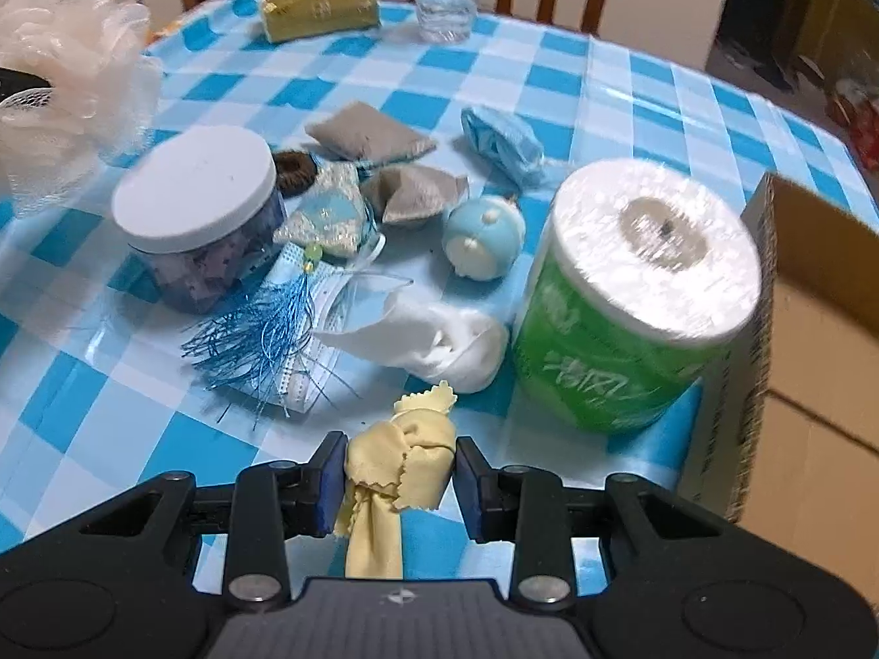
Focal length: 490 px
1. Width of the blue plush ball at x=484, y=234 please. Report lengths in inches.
approx. 1.8 in
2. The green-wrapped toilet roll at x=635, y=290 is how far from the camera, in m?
approx. 0.159 m
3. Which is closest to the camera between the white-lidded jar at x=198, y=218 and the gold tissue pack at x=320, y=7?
the white-lidded jar
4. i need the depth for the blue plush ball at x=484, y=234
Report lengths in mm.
approx. 250 mm
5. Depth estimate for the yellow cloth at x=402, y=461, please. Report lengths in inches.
approx. 5.3 in
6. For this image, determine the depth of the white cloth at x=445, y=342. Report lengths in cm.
approx. 22.6 cm
